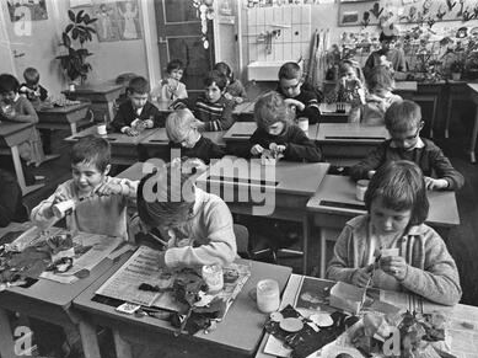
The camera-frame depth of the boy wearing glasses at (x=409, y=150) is 2.58 m.
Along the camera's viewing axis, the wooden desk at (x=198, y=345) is 1.58 m out.
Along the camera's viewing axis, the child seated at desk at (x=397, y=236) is 1.78 m out.
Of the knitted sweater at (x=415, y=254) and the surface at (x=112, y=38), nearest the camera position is the knitted sweater at (x=415, y=254).
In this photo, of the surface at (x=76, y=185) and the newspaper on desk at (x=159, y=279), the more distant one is the surface at (x=76, y=185).
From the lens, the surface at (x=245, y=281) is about 1.80 m away.
